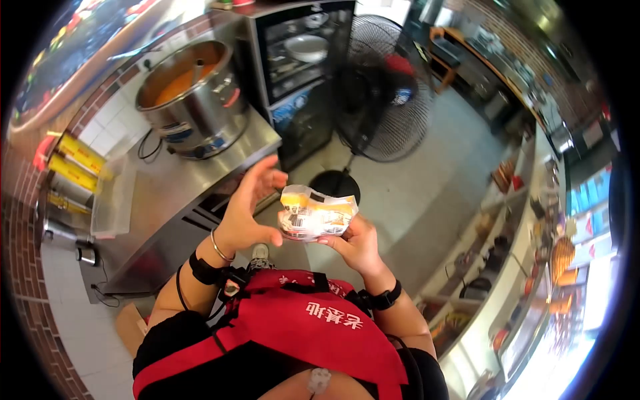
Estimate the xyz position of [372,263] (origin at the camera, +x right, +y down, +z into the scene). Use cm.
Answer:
(10.3, 10.2, 32.9)

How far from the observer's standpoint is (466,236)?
4.575ft

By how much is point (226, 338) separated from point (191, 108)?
0.785m

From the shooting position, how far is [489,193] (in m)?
1.515

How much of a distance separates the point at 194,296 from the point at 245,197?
18.8 cm

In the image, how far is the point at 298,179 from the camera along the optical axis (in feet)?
5.116

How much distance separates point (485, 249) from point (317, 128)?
5.058ft

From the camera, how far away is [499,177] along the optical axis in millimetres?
1545

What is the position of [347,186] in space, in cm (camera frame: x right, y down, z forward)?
(26.0, -12.5, 150.2)

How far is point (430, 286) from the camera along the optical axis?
50.50 inches

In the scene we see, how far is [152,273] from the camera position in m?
1.186

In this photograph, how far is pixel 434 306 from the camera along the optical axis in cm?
99.1

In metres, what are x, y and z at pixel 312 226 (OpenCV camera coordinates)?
(0.000, 0.030, 0.271)

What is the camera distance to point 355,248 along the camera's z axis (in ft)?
1.053

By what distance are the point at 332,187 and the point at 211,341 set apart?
4.572ft

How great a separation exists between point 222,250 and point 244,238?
49mm

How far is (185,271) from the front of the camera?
0.275 meters
